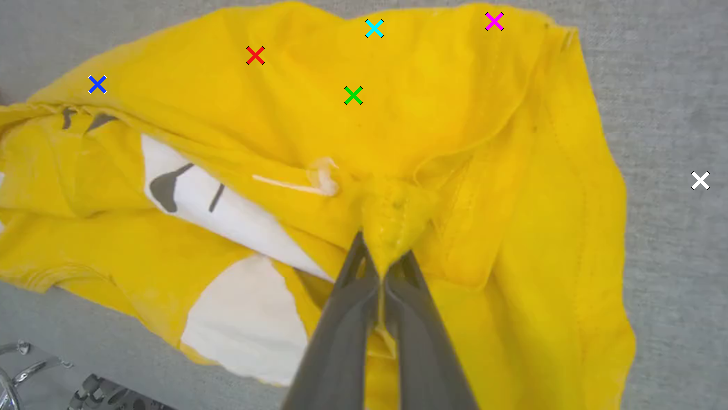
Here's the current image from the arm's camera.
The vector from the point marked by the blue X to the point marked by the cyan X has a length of thirteen centimetres.
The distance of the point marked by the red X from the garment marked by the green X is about four centimetres.
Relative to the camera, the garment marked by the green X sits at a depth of twelve centimetres.
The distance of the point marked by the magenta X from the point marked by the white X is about eight centimetres.
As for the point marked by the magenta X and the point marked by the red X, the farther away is the point marked by the red X.
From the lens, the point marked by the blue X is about sixteen centimetres away.
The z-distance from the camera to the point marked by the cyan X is twelve centimetres.
